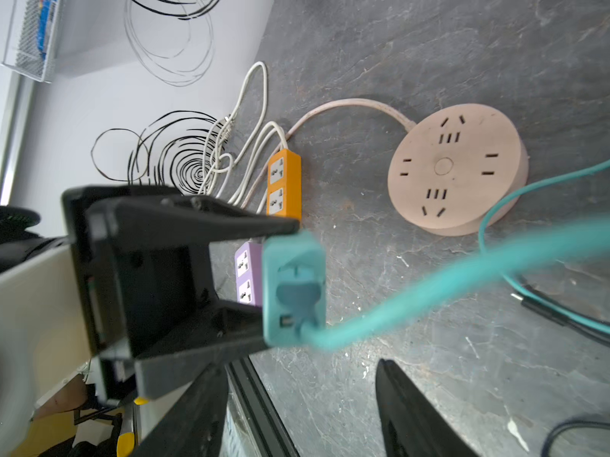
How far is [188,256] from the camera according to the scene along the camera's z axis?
15.3 centimetres

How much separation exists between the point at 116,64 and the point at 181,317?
662 millimetres

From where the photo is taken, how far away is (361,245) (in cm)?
29.5

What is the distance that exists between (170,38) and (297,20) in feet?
1.022

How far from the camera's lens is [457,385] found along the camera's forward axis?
20.3cm

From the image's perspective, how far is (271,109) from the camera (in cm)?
52.2

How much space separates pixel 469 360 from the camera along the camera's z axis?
0.657 feet

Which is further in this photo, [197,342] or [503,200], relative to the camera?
[503,200]

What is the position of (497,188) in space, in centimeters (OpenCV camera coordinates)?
(13.7, -2.6, 18.4)

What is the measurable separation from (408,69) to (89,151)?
2.230ft

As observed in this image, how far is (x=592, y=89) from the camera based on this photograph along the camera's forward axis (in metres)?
0.180

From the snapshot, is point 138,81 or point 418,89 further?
point 138,81

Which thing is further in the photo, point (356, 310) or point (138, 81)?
point (138, 81)

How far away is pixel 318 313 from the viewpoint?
10.3cm

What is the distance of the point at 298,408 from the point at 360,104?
1.175ft

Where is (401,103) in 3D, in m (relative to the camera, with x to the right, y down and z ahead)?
(0.110, -0.133, 0.292)

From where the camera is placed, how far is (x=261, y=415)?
36.0cm

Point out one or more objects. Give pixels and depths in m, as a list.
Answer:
- round tan socket (457, 168): 0.207 m
- orange power strip (284, 186): 0.380 m
